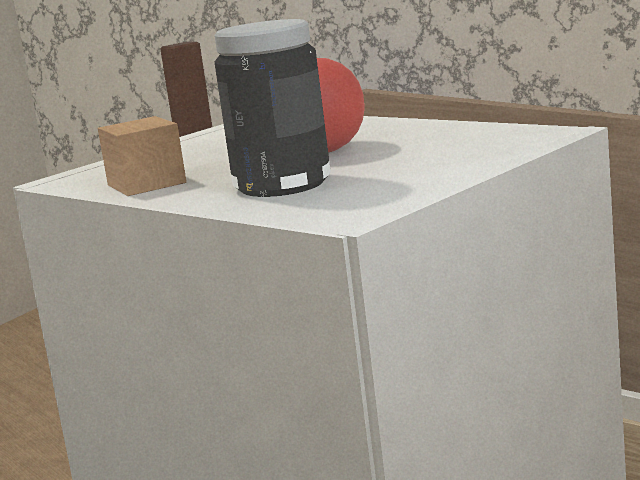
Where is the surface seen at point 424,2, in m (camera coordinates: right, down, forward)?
(0.350, -0.794, 3.894)

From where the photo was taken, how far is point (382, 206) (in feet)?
2.42

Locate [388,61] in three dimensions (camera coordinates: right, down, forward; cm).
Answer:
(23.8, -61.9, 403.9)

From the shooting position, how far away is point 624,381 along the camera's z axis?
1.42m

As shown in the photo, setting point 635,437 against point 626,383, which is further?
point 626,383

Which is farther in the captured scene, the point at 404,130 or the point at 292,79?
the point at 404,130

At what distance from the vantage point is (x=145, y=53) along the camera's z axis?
463.3 centimetres

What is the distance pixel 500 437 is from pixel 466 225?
161mm

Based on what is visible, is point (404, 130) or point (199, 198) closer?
point (199, 198)

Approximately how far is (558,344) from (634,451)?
1.391ft

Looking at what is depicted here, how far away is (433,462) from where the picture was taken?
2.491 ft

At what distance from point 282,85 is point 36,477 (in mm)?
3030

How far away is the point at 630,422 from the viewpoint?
4.000 feet

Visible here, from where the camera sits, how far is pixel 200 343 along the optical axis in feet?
2.66

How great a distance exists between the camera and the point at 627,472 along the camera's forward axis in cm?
123.8

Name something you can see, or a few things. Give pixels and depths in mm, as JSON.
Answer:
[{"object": "block", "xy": [142, 155], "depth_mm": 850}]

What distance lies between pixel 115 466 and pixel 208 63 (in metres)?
3.65

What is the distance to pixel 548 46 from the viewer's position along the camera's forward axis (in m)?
3.70
